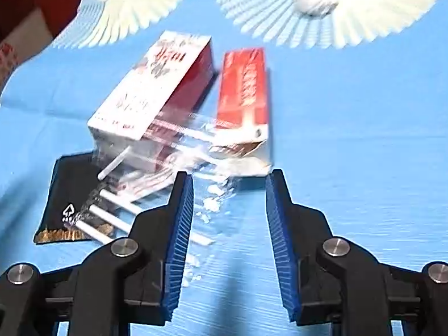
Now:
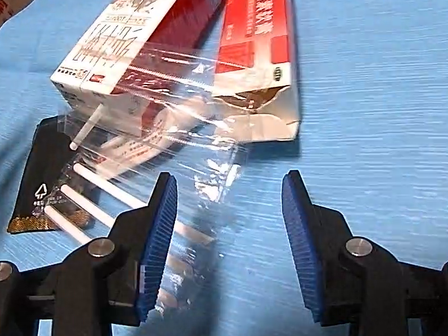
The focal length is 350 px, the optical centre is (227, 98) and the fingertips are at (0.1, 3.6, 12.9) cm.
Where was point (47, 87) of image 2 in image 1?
[66, 129]
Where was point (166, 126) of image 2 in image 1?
[178, 162]
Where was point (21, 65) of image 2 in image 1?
[37, 107]
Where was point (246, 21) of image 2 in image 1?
[236, 94]
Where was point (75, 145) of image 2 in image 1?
[103, 174]
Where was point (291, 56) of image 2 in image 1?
[268, 120]
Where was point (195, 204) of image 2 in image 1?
[202, 216]
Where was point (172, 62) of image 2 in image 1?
[181, 119]
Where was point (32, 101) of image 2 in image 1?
[50, 139]
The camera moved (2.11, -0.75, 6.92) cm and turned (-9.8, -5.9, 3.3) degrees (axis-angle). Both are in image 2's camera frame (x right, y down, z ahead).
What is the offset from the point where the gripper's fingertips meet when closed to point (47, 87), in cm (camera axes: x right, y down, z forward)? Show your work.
Match in image 1: (66, 129)
Lens distortion: large, but it has little effect on this depth
Without the rotation = (66, 129) rotated by (9.8, 5.9, -3.3) degrees = (108, 77)
Parallax in x = 108 − 47 = 61 px
Pixels from centre = 108 − 227 = -119 px
Depth = (focal length × move right − pixels from centre × move ahead) / parallax = (350 × 2.11 − (-119) × 6.92) / 61 = (738.5 − (-823.48)) / 61 = 1561.98 / 61 = 25.6 cm
Right of the camera ≈ -14.5 cm
Down from the camera ≈ -0.9 cm
Offset = (right, down, depth) − fingertips = (-14.5, -0.9, 25.6) − (0.1, 3.6, 12.9) = (-14.6, -4.5, 12.7) cm
Would closing now pinch that exact spot? no
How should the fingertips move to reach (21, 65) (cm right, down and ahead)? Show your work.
Match in image 1: (37, 107)
Lens distortion: too large to triangulate
Depth by eye ≈ 27.7 cm
Right of the camera ≈ -18.8 cm
Down from the camera ≈ -3.0 cm
Offset = (right, down, depth) − fingertips = (-18.8, -3.0, 27.7) − (0.1, 3.6, 12.9) = (-18.9, -6.6, 14.8) cm
Would closing now pinch that exact spot? no
